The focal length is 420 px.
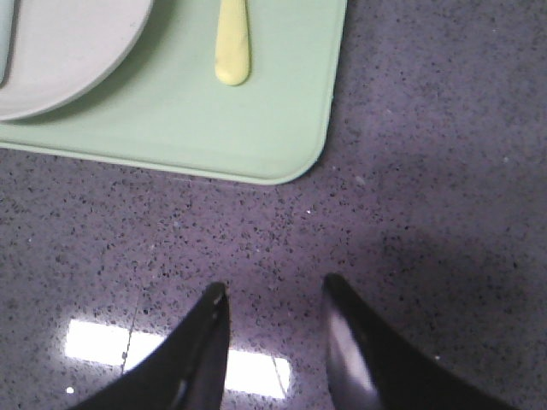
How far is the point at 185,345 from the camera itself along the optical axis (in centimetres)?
8.1

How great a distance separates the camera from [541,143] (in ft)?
0.833

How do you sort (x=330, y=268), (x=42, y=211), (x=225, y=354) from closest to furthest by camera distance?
(x=225, y=354) < (x=330, y=268) < (x=42, y=211)

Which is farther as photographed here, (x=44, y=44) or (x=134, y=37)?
(x=44, y=44)

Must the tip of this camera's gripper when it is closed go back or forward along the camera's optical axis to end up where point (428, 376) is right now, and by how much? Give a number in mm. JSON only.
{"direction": "back", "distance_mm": 49}

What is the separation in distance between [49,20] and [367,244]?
26.0 centimetres

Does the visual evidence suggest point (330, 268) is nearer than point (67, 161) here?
Yes

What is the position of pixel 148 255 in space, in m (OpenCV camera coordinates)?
(-0.075, 0.037, 0.259)

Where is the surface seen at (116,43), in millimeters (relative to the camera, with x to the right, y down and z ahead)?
(-102, -100, 280)

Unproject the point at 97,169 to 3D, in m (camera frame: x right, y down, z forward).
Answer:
(-0.112, -0.016, 0.273)

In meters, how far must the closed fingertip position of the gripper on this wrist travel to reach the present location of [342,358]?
0.029

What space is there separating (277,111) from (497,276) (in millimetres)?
162

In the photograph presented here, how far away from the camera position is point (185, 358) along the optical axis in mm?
76

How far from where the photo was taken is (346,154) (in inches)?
10.32

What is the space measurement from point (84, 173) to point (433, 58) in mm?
236

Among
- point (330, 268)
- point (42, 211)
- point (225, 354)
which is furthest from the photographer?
point (42, 211)

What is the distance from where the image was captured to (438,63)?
270 mm

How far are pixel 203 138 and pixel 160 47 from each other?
0.073 metres

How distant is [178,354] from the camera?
78mm

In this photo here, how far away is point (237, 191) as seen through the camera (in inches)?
10.35

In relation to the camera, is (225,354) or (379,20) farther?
(379,20)

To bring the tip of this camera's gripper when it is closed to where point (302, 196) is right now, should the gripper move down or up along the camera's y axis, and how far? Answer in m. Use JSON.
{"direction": "up", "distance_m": 0.031}

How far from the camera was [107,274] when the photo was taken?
259 millimetres

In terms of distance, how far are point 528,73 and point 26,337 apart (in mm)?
346

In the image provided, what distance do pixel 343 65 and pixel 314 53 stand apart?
0.020 m

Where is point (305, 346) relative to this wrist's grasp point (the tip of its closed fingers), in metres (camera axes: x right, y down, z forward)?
(0.017, 0.054, 0.125)

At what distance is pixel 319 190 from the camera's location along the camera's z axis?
0.259 m
